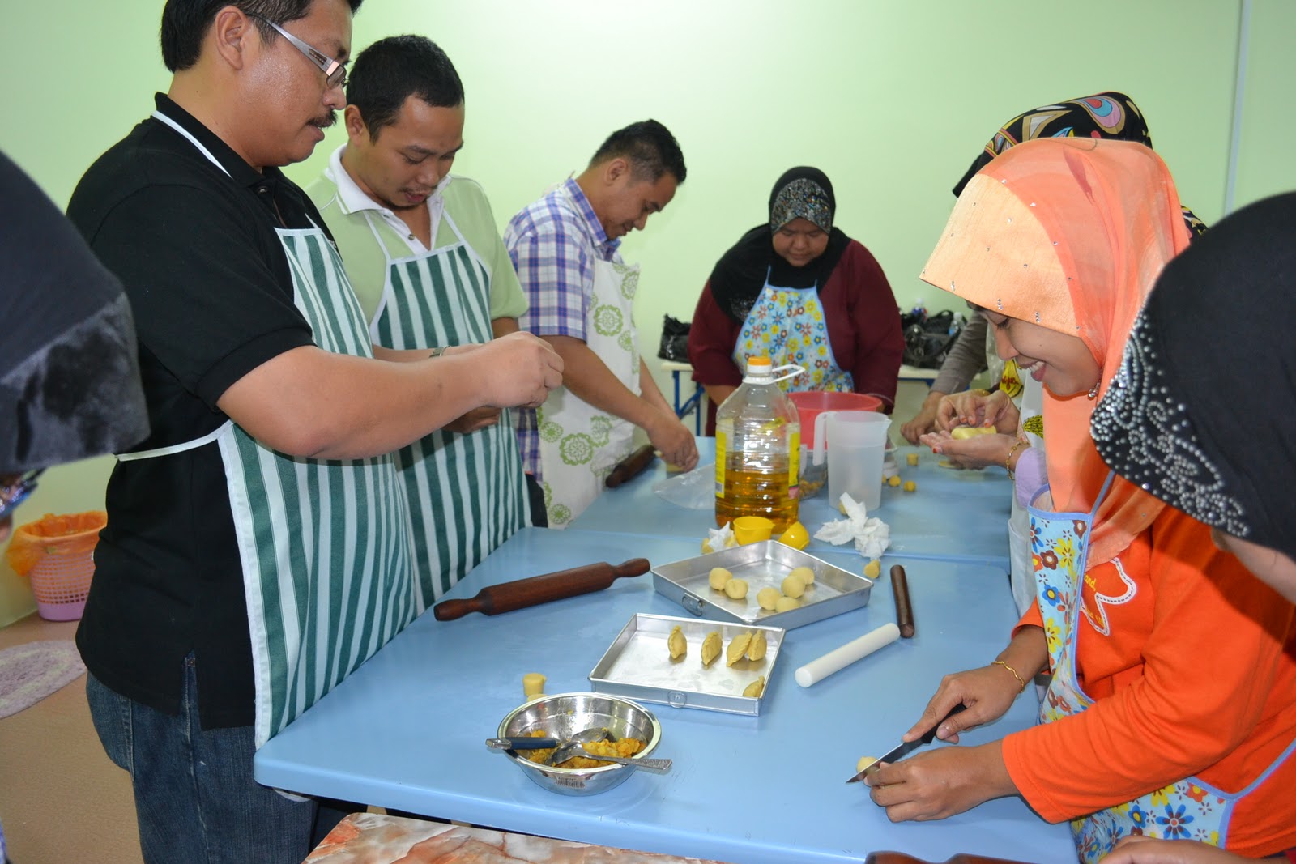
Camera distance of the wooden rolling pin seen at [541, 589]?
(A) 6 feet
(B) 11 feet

(A)

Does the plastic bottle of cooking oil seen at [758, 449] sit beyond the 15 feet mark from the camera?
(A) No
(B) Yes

(A)

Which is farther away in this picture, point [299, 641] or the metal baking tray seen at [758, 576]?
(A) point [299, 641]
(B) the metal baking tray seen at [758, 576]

(B)

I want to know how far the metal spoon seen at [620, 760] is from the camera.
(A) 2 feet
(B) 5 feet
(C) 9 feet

(B)

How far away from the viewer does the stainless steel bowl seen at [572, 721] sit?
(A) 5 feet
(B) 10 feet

(A)

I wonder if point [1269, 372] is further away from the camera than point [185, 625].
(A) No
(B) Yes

(A)

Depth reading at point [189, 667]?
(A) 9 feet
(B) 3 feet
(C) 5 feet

(C)

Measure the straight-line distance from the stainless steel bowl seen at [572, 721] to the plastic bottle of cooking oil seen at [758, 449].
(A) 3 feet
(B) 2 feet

(A)

